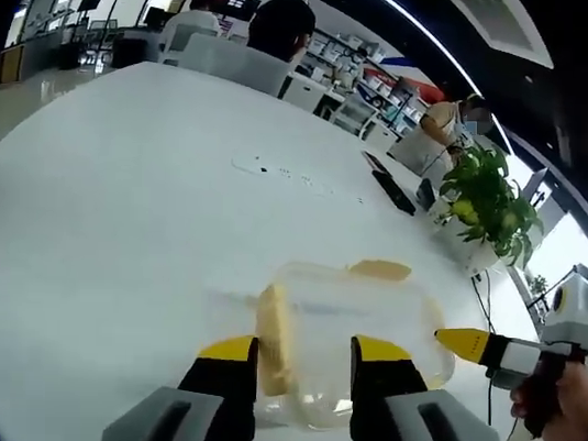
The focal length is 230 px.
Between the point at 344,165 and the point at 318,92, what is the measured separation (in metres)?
2.458

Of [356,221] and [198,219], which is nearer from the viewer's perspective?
[198,219]

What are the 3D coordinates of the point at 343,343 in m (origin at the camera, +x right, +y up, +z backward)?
(0.044, -0.111, -0.187)

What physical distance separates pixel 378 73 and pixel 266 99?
5066 mm

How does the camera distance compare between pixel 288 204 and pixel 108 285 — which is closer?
pixel 108 285

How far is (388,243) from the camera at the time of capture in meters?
0.397

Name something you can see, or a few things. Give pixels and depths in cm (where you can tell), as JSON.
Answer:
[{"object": "potted green plant", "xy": [490, 196], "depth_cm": 42.6}, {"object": "clear plastic food container", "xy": [342, 317]}, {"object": "person", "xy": [281, 25]}, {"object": "white table", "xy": [112, 212], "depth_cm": 18.0}]

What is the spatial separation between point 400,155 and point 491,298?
1196mm

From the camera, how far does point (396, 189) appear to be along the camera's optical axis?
0.628m

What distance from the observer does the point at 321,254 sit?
286mm

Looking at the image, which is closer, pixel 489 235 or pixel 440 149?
pixel 489 235

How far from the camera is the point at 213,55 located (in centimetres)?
72.0

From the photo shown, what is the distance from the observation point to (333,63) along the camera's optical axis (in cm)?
429.5

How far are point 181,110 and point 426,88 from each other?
6.046 meters

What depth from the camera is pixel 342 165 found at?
1.871ft

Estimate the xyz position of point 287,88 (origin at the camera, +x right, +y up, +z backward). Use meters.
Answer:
(-0.097, 1.612, -2.515)

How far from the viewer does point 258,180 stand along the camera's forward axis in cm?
33.7

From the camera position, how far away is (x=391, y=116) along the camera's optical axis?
399.2 centimetres
